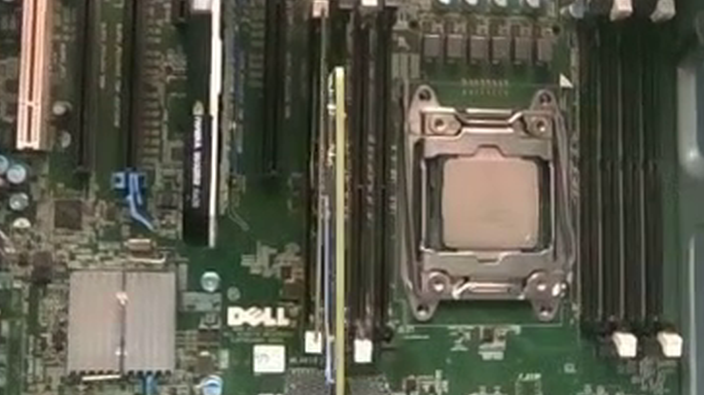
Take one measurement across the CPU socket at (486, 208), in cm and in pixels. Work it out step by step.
Physical size ≈ 8.4 cm
Endpoints: (485, 110), (488, 301)
Apparent size = √((488 - 485)² + (301 - 110)²) = 191 px
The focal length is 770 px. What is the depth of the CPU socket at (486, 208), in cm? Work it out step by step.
Distance = focal length · physical size / apparent size = 770 · 8.4 / 191 = 33.9 cm
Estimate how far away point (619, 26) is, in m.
0.35
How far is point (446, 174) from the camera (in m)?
0.34
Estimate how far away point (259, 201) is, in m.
0.34
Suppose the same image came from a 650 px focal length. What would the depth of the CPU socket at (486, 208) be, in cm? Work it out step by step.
Distance = focal length · physical size / apparent size = 650 · 8.4 / 191 = 28.6 cm
